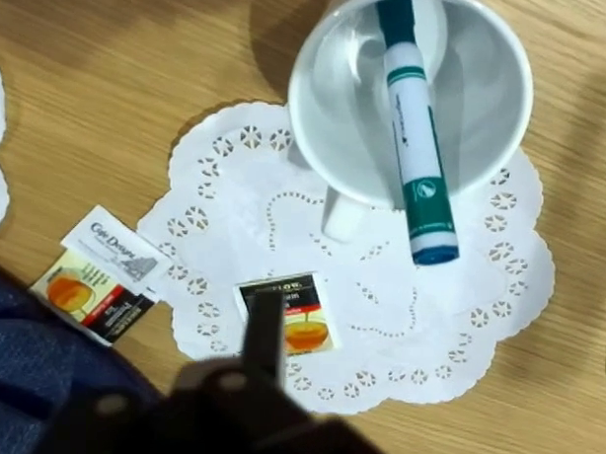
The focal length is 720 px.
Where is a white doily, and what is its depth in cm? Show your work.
Location: (418, 318)
Opposite edges: (138, 228), (544, 305)
Size in the image = √((544 - 138)² + (305 - 228)²) = 413 px
Physical size ≈ 25.0 cm
Distance from the camera = focal length × physical size / size in the image = 720 × 25.0 / 413 = 43.6 cm
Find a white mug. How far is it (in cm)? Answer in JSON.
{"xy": [467, 41], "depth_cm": 32.7}
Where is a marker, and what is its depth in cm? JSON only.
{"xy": [427, 206], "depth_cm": 28.6}
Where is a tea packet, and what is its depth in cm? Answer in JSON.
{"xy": [309, 313], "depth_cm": 45.5}
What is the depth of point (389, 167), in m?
0.323
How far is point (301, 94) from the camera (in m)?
0.284
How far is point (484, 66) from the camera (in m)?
0.314
